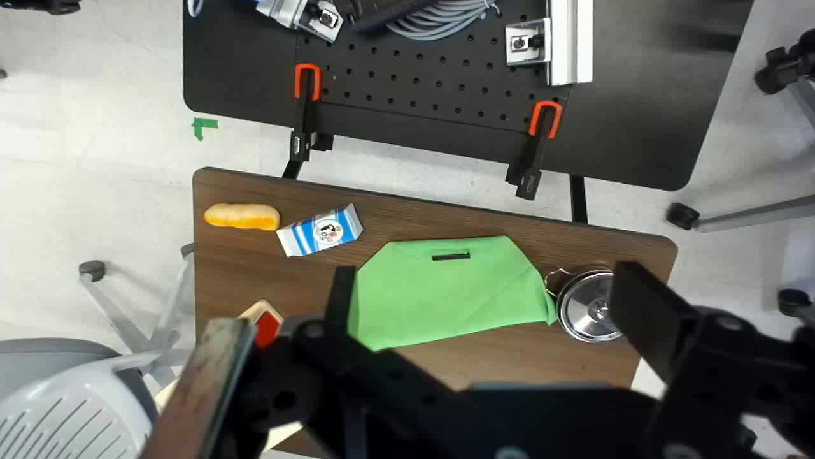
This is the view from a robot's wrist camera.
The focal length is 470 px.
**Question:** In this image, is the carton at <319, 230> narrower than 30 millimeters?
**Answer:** no

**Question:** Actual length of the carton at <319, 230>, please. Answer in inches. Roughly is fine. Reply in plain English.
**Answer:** Physically, the carton at <319, 230> is about 4 inches in length.

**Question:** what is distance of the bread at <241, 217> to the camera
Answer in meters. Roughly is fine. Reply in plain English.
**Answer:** The depth of the bread at <241, 217> is 0.62 meters.

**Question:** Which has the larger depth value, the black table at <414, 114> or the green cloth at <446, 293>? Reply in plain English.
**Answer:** Between the black table at <414, 114> and the green cloth at <446, 293>, the one lying at greater depth is the green cloth.

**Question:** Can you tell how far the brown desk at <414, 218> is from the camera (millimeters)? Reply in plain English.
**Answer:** The camera sees the brown desk at <414, 218> at a depth of 610 millimeters.

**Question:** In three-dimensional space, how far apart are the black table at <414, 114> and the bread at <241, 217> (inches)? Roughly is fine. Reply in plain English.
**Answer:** The direct distance between the black table at <414, 114> and the bread at <241, 217> works out to 11 inches.

